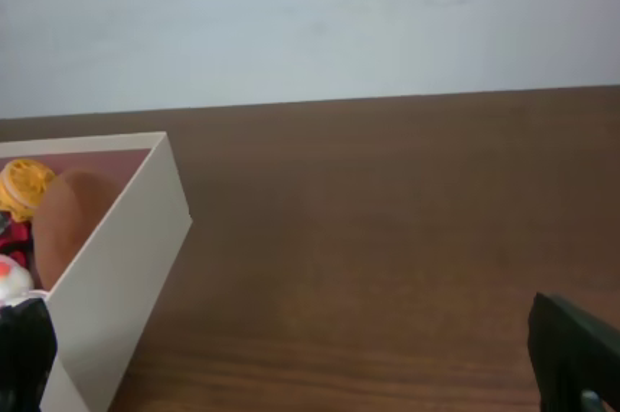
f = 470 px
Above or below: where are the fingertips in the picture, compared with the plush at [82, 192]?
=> The fingertips appear below the plush at [82, 192] in the picture.
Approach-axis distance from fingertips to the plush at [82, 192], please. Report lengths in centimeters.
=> 21.9 centimeters in the pointing direction.
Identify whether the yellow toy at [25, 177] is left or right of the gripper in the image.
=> Left, that's it.
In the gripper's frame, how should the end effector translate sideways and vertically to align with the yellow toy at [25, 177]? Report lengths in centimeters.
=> Shift 20.7 centimeters to the left and 10.5 centimeters down.
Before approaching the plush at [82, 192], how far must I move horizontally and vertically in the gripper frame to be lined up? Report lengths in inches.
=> The sideways and vertical offset from the gripper's axis to the plush at [82, 192] is 5.6 inches to the left and 3.7 inches down.
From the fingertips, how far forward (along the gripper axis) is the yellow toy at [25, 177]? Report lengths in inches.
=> About 10.3 inches along the axis.
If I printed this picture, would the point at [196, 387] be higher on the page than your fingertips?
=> No.
